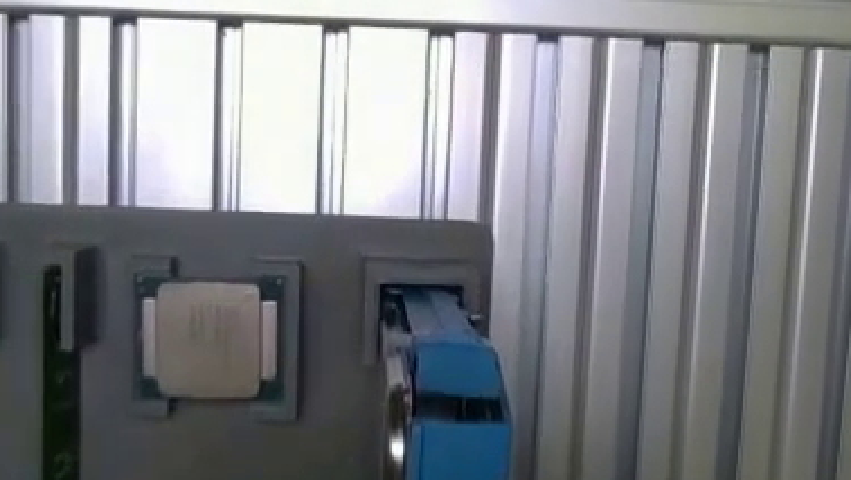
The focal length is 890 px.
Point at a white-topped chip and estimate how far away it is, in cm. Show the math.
Position in the image: (208, 321)
Edge pixels: (203, 282), (203, 397)
Size in pixels = 397 - 282 = 115 px
Real size ≈ 4.2 cm
Distance from the camera = focal length × real size / size in pixels = 890 × 4.2 / 115 = 32.5 cm
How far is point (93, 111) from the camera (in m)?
0.33
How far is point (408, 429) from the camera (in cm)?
18.8
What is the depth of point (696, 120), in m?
0.34
